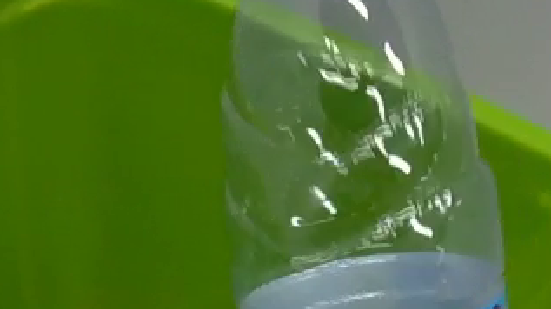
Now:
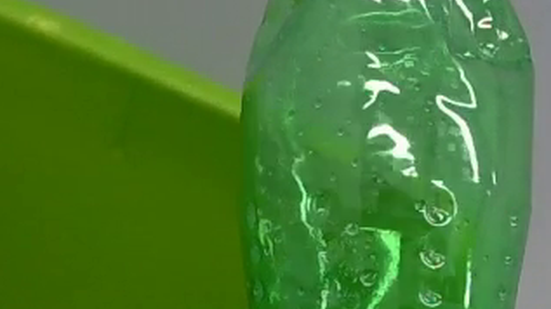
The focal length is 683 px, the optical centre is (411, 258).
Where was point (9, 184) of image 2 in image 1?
[143, 140]
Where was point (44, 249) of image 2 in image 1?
[174, 204]
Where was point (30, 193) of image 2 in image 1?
[162, 149]
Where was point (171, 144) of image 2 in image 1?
hidden
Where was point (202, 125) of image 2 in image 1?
hidden
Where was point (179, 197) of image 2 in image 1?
hidden
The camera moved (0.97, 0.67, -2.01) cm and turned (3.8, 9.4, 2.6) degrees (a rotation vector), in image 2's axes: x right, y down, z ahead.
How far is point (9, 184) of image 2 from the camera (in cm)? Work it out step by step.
In image 1: (143, 140)
Lens distortion: small
Without the rotation = (143, 140) rotated by (-3.8, -9.4, -2.6) degrees = (2, 194)
Shift in y = 194 − 184 = 10 px
Pixels from centre = 194 − 258 = -64 px
Depth = (focal length × move down − pixels from centre × move ahead) ÷ shift = (683 × 0.67 − (-64) × (-2.01)) ÷ 10 = (457.61 − 128.64) ÷ 10 = 328.97 ÷ 10 = 32.9 cm
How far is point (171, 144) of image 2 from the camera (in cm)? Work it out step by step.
In image 1: hidden, so can't triangulate
Depth ≈ 31.7 cm
